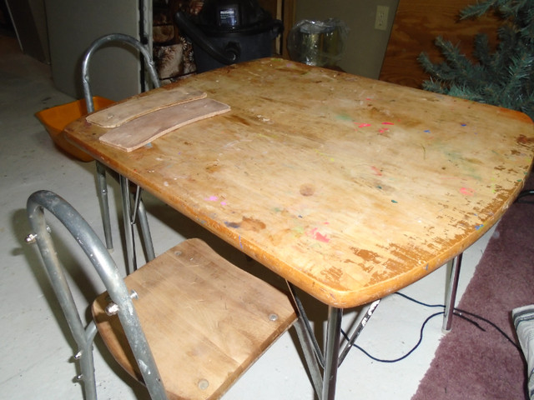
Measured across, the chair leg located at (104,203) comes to 0.02 metres.
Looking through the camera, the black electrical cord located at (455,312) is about 1.42 metres away.
